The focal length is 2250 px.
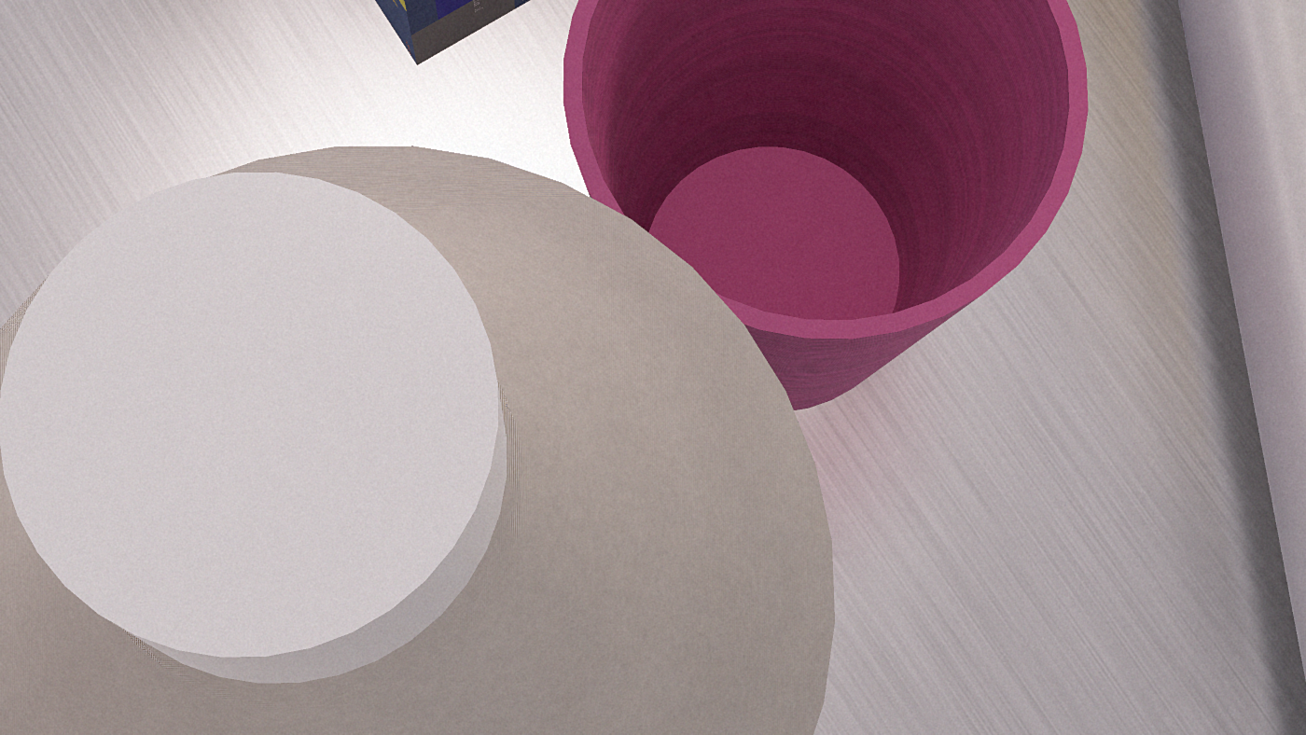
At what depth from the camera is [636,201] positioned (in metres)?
0.437

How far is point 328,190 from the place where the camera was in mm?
139

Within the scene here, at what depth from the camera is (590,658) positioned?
0.567 ft

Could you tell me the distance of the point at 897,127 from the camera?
43.4 centimetres

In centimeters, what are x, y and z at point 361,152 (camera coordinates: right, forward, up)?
(-2.8, 21.8, 2.1)

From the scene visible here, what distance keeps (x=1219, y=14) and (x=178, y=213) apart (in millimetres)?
353

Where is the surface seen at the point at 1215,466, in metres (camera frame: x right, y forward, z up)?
(0.114, 0.456, -0.020)

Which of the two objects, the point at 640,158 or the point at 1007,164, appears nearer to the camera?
the point at 1007,164

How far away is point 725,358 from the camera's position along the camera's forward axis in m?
0.208

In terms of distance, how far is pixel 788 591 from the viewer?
0.667 ft

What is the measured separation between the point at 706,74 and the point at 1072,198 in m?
0.090

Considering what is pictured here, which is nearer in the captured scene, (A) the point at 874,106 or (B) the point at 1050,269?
(A) the point at 874,106

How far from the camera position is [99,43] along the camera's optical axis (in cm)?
47.0

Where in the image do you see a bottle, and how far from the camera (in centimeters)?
(378, 481), 13.5 centimeters

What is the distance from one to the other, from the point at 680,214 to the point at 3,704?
290 millimetres

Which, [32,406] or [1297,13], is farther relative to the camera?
[1297,13]

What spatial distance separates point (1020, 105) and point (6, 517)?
239 mm

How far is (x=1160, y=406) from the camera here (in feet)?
1.504
